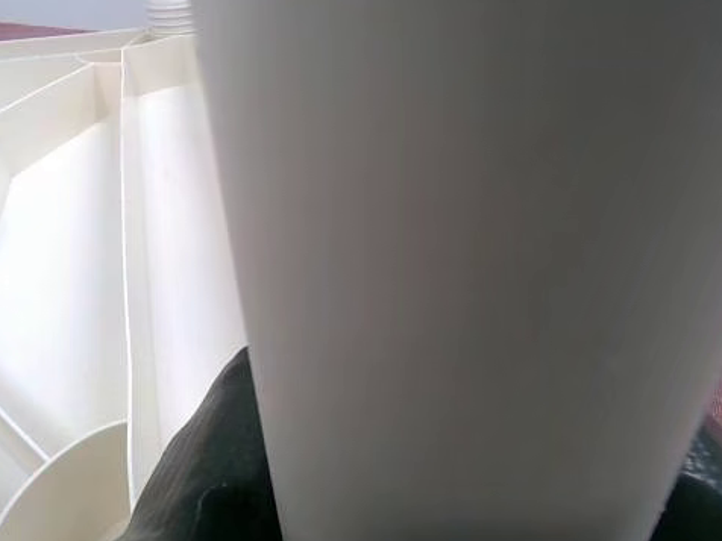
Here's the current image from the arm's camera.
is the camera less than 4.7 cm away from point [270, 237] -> No
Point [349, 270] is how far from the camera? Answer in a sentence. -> The range from the camera to point [349, 270] is 6.1 cm.
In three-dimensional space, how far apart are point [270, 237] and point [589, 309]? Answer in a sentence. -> In the real scene, point [270, 237] and point [589, 309] are separated by 3.2 cm, point to point.
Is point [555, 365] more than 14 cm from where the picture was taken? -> No
